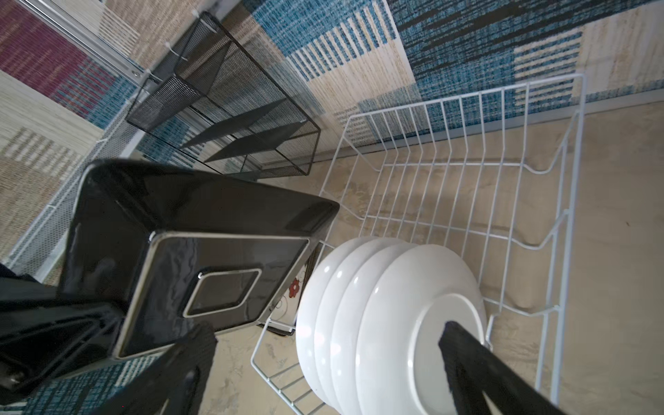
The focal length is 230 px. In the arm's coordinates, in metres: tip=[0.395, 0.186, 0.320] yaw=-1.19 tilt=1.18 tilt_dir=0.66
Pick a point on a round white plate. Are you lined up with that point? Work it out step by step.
Round white plate: pixel (427, 286)
Going straight down, the gripper lands at: (432, 363)
Gap right in the picture ≈ 0.016 m (measured in the arm's xy plane; from this camera angle, the point appears left of the landing spot)
Gap up in the picture ≈ 0.055 m
Picture right, in the arm's axes = (cos(yaw), sin(yaw)) = (cos(-1.19), sin(-1.19)) = (0.372, -0.928)
Picture up, in the arm's axes = (-sin(yaw), cos(yaw)) = (0.928, 0.372)
Move = gap right * picture right + gap up * picture up = 0.016 * (0.372, -0.928) + 0.055 * (0.928, 0.372) = (0.057, 0.006) m
Goal = tip + move = (0.395, 0.186) + (0.057, 0.006) = (0.452, 0.192) m
Distance to move = sqrt(0.057^2 + 0.006^2) = 0.057 m
Lined up (within 0.02 m)? 0.057 >= 0.02, so no
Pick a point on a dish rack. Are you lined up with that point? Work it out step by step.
Dish rack: pixel (480, 157)
Going straight down, the gripper lands at: (432, 363)
Gap right in the picture ≈ 0.123 m
Gap up in the picture ≈ 0.281 m
Picture right, in the arm's axes = (cos(yaw), sin(yaw)) = (cos(-1.19), sin(-1.19)) = (0.372, -0.928)
Picture up, in the arm's axes = (-sin(yaw), cos(yaw)) = (0.928, 0.372)
Move = gap right * picture right + gap up * picture up = 0.123 * (0.372, -0.928) + 0.281 * (0.928, 0.372) = (0.307, -0.010) m
Goal = tip + move = (0.395, 0.186) + (0.307, -0.010) = (0.702, 0.176) m
Distance to move = sqrt(0.307^2 + (-0.010)^2) = 0.307 m
Lined up (within 0.02 m)? 0.307 >= 0.02, so no
